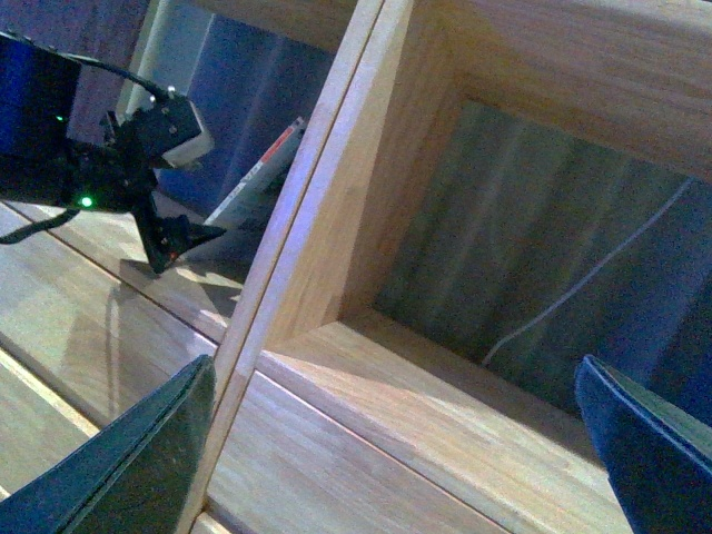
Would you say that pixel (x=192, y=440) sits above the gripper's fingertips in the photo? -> No.
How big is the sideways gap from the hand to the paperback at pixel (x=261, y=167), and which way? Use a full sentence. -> The side offset from the fingertips to the paperback at pixel (x=261, y=167) works out to 10.3 centimeters left.
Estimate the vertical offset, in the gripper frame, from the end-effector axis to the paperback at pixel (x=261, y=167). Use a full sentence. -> The gripper's vertical error to the paperback at pixel (x=261, y=167), expressed in its own frame, is 6.1 centimeters down.
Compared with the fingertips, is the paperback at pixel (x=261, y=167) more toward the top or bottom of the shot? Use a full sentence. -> The paperback at pixel (x=261, y=167) is nearer the top of the shot than the fingertips.
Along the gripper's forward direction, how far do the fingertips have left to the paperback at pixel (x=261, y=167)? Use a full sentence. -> Only counting the approach direction, the paperback at pixel (x=261, y=167) is forward of the fingertip plane by 35.9 centimeters.
